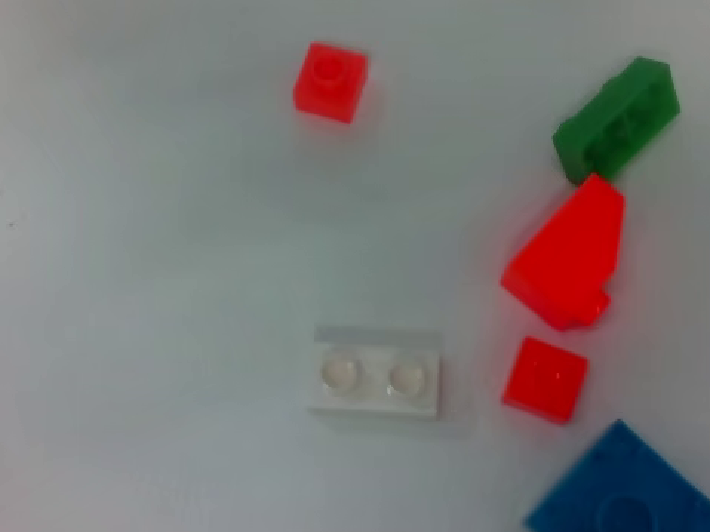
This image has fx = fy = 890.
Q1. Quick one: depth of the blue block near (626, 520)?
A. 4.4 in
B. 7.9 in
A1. B. 7.9 in

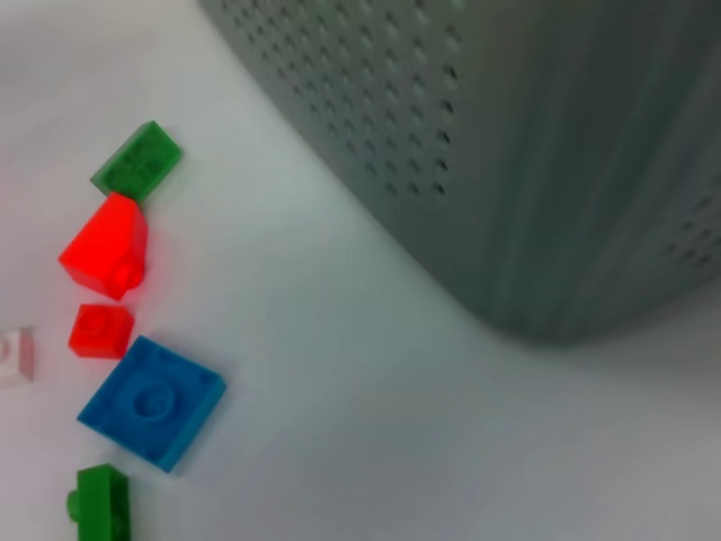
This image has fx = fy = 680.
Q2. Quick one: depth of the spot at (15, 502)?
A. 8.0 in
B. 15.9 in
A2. A. 8.0 in

